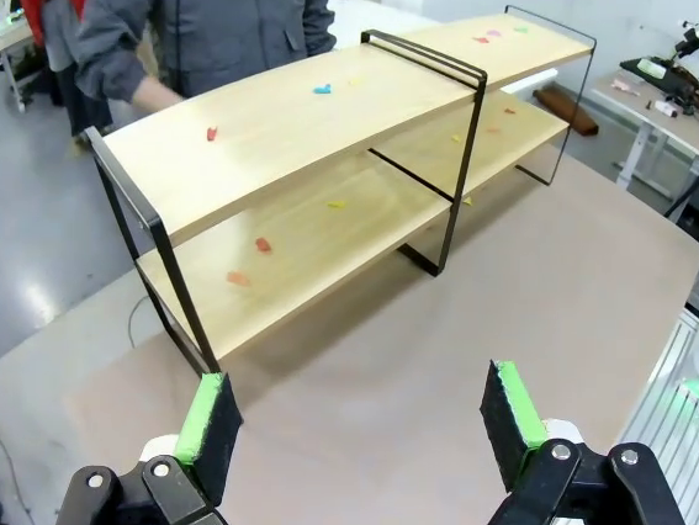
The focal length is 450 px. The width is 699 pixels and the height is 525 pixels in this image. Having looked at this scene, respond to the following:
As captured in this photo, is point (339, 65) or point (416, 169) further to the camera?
point (416, 169)

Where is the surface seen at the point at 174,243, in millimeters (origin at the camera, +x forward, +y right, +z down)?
(325, -134, -15)

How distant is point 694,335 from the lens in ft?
2.686

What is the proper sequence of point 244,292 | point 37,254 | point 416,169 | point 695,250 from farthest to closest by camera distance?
point 37,254
point 695,250
point 416,169
point 244,292

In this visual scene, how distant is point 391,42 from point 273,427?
54.5 cm

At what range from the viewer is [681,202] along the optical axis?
1.533 meters

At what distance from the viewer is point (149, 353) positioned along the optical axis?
0.628 m

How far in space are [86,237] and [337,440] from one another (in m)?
2.014

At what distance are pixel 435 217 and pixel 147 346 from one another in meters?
0.473

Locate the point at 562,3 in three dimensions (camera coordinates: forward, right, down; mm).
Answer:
(2765, 1624, -2003)

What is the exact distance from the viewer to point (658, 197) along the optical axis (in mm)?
2423

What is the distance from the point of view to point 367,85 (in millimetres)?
490

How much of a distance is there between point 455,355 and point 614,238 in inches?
18.89

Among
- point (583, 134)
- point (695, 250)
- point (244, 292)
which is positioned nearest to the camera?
point (244, 292)

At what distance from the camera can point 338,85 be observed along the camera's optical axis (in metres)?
0.487

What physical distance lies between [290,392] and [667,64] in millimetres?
2674

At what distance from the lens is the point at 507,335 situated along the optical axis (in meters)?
0.669

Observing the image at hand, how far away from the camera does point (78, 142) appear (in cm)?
253.6

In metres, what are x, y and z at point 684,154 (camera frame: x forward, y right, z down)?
(2.787, 2.660, -0.869)

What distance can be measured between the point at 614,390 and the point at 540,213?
40.9 cm

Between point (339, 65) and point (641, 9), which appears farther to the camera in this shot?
point (641, 9)

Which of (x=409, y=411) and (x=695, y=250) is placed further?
(x=695, y=250)

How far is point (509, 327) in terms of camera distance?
67.8 centimetres
